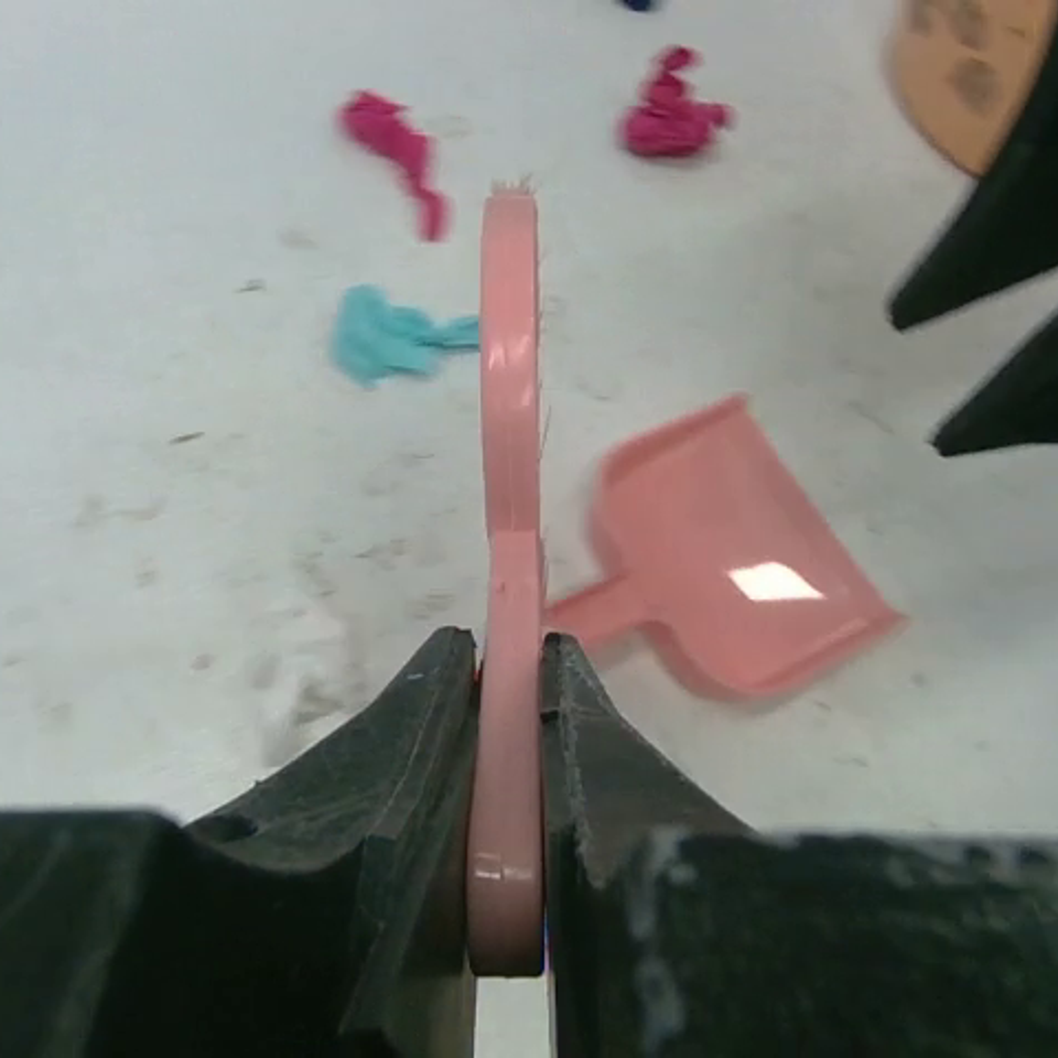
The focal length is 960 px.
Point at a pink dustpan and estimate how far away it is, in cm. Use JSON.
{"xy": [759, 607], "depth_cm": 46.9}
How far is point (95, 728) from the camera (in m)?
0.39
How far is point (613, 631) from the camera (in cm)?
42.1
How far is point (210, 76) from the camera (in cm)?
53.7
